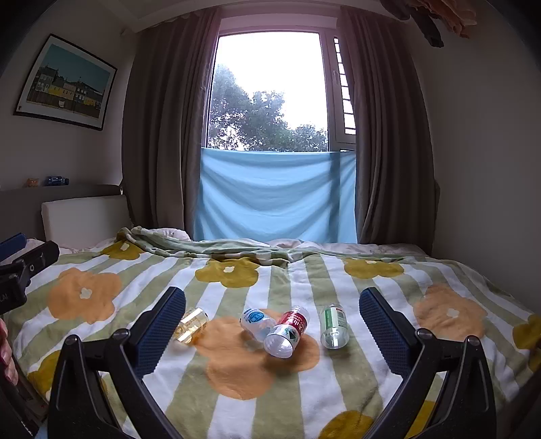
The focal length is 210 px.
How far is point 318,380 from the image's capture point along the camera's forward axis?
0.29 metres

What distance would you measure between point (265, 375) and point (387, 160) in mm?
1248

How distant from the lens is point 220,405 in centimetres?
23.8

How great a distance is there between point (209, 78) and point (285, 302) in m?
1.45

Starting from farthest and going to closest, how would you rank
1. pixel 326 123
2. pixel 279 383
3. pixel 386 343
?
1. pixel 326 123
2. pixel 279 383
3. pixel 386 343

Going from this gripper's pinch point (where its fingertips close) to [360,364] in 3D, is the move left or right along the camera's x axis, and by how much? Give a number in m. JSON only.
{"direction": "right", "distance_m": 0.173}

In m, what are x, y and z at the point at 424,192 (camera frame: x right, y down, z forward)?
(0.999, -0.247, 1.059)

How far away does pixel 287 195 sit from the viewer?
1329 mm

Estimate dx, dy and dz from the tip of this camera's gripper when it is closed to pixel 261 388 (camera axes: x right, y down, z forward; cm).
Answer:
(-1.7, 23.5, 15.4)

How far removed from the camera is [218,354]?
363 millimetres

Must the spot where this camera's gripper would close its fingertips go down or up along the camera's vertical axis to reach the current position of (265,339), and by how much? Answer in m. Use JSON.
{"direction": "down", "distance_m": 0.171}

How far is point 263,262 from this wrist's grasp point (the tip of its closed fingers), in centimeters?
70.6

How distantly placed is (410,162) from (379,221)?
0.45 m

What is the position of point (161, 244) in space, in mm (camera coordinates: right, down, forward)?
(-523, 65, 902)

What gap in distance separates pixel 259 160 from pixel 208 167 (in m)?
0.34

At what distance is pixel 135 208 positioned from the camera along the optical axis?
115.6 centimetres

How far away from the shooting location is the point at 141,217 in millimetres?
1175

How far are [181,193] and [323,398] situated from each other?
1.20 meters

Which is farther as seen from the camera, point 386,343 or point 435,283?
point 435,283

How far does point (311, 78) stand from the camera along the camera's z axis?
3.984 feet

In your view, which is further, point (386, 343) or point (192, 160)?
point (192, 160)

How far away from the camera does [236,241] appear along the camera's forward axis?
38.49 inches

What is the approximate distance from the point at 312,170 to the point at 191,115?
853mm

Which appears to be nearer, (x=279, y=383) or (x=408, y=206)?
(x=279, y=383)

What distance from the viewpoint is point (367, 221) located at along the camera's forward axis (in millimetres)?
1146

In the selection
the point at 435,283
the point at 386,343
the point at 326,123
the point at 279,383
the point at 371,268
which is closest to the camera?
the point at 386,343

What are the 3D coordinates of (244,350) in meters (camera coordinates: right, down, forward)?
(-0.056, 0.253, 0.385)
